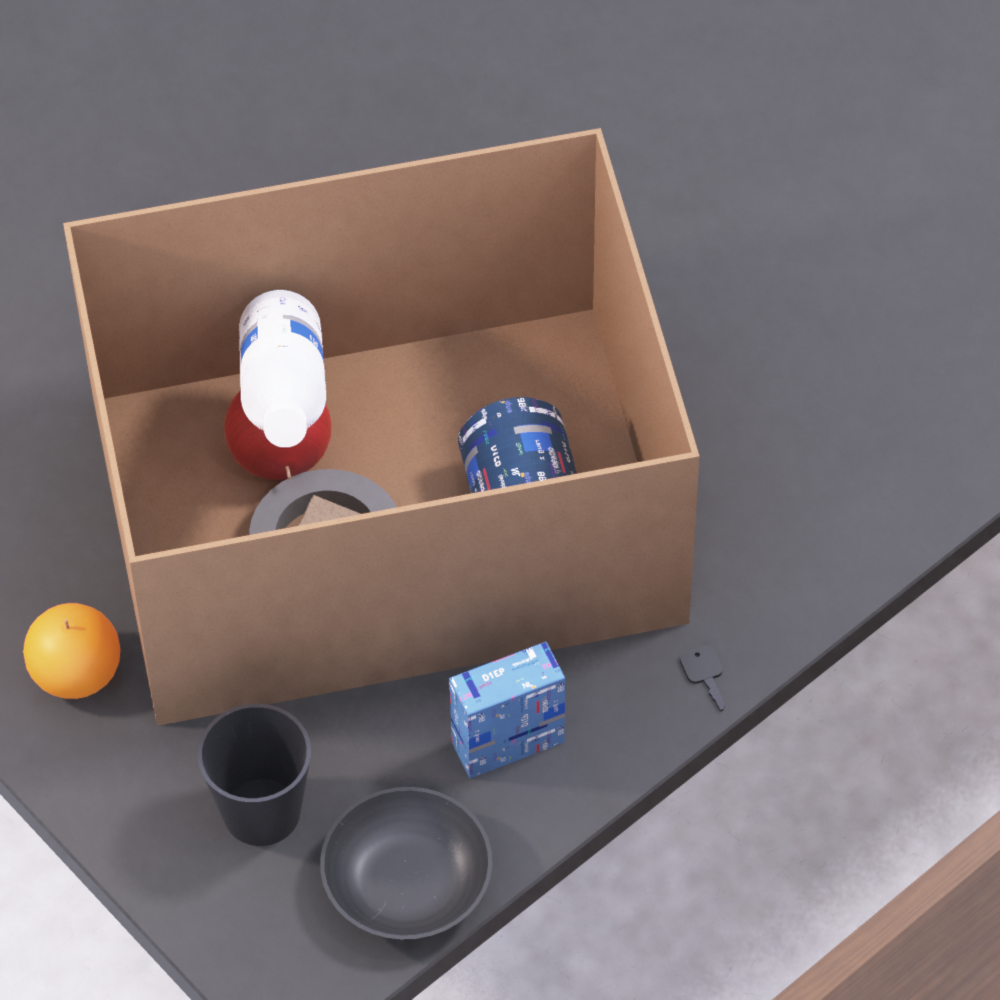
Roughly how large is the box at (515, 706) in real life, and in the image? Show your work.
Physical size ≈ 9.1 cm
Endpoints: (451, 731), (564, 688)
Size in the image = √((564 - 451)² + (731 - 688)²) = 121 px
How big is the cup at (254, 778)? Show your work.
Physical size ≈ 10.4 cm
Endpoints: (254, 704), (254, 845)
Size in the image = 845 - 704 = 141 px
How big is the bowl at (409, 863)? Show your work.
Physical size ≈ 12.1 cm
Endpoints: (320, 863), (491, 863)
Size in the image = 491 - 320 = 171 px
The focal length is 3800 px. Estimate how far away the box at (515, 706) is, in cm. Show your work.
Depth = focal length · physical size / size in the image = 3800 · 9.1 / 121 = 285.8 cm
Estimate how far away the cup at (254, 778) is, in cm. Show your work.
Depth = focal length · physical size / size in the image = 3800 · 10.4 / 141 = 280.3 cm
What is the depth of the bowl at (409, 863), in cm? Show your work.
Depth = focal length · physical size / size in the image = 3800 · 12.1 / 171 = 268.9 cm
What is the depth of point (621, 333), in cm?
285.2
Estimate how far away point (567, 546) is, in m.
2.692
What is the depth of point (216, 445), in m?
2.905
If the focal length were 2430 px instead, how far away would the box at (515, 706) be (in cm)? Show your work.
Depth = focal length · physical size / size in the image = 2430 · 9.1 / 121 = 182.8 cm
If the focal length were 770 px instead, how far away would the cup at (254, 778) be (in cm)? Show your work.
Depth = focal length · physical size / size in the image = 770 · 10.4 / 141 = 56.8 cm
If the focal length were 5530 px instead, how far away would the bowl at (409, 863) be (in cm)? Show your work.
Depth = focal length · physical size / size in the image = 5530 · 12.1 / 171 = 391.3 cm
